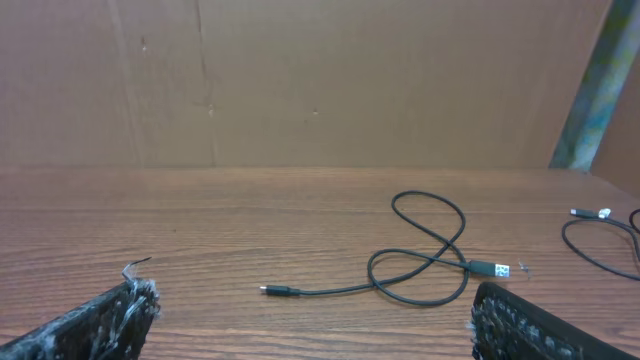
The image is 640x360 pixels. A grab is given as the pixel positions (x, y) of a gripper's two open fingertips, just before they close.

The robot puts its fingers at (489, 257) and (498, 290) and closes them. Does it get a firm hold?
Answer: Yes

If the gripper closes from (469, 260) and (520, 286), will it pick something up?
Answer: No

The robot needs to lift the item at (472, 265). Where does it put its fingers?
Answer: [[487, 258], [490, 287]]

